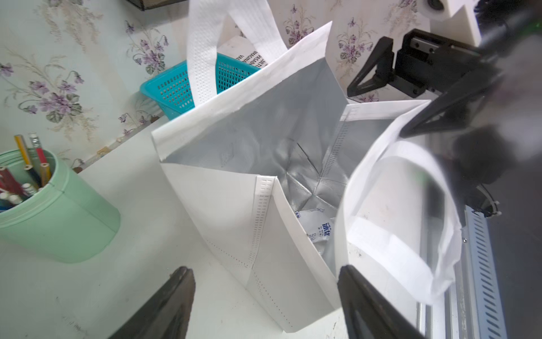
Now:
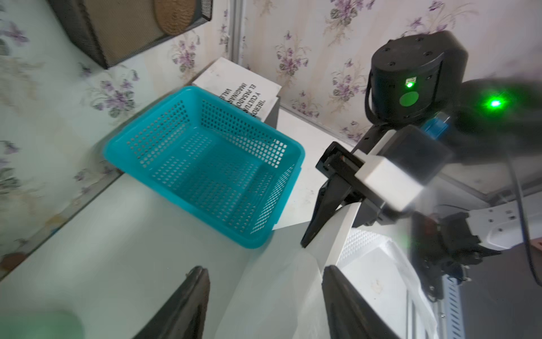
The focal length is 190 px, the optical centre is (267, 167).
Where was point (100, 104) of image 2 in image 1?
[140, 59]
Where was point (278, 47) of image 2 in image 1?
[286, 22]
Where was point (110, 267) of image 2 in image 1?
[142, 179]
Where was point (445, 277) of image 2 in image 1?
[470, 210]
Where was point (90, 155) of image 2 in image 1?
[131, 102]
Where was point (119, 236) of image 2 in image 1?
[150, 160]
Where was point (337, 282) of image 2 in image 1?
on the gripper
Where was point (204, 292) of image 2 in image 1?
on the gripper
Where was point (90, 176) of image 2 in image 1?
[131, 121]
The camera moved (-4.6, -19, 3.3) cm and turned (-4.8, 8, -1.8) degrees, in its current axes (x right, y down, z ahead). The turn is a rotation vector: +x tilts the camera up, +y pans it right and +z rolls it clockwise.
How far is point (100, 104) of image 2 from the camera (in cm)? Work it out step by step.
Match in image 1: (140, 59)
Lens distortion: small, but non-square pixels can throw off triangulation
Depth by eye ~ 38.2 cm
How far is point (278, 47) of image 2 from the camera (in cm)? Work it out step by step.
Match in image 1: (286, 22)
Lens distortion: small, but non-square pixels can throw off triangulation
Depth by eye ~ 64.6 cm
